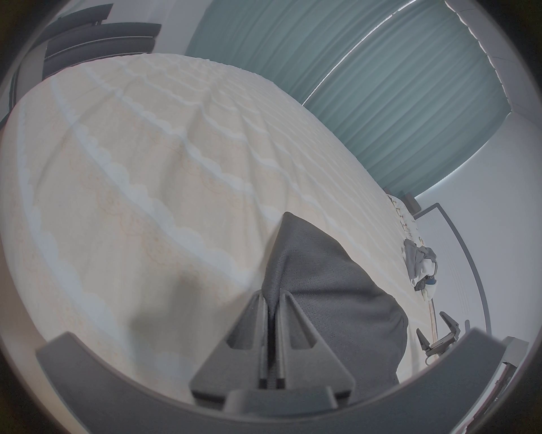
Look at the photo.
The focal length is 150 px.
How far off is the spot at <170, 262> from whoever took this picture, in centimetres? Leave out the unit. 8
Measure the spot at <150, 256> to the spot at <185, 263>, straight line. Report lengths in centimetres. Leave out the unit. 2
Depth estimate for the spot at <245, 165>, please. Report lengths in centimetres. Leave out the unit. 16
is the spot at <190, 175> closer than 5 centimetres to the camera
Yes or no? no
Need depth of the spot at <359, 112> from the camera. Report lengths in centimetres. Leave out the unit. 108
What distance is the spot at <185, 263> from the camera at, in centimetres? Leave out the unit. 8
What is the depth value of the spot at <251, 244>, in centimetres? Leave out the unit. 12
